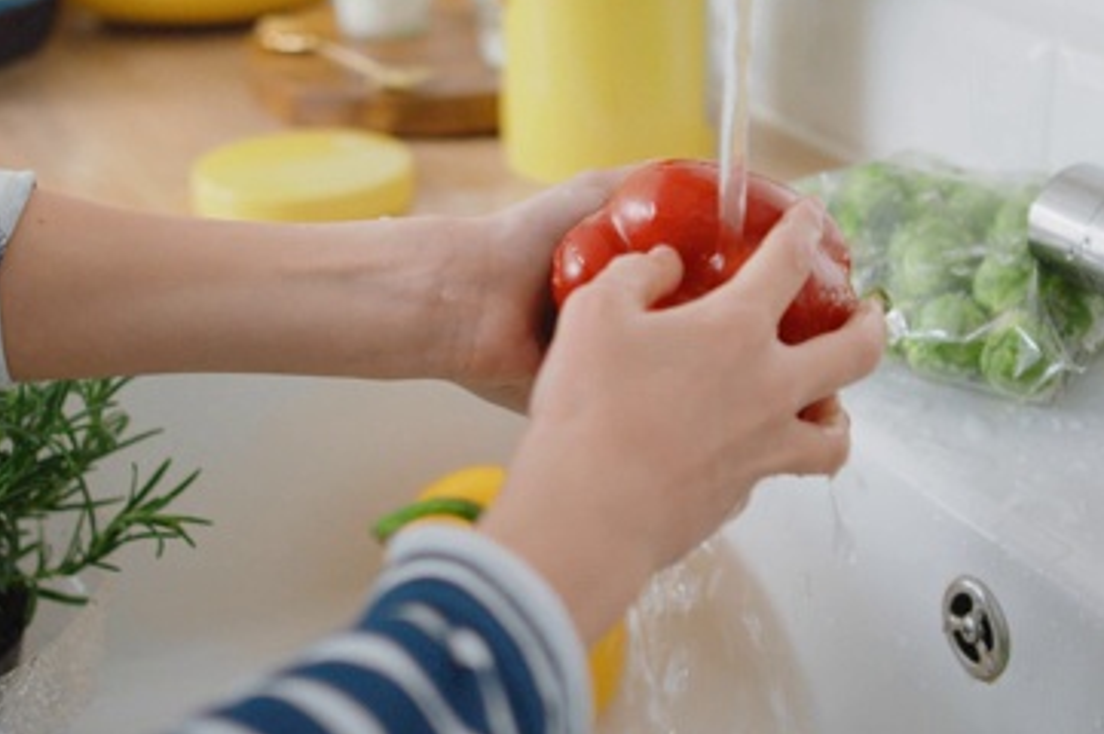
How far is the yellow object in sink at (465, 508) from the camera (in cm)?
97.8
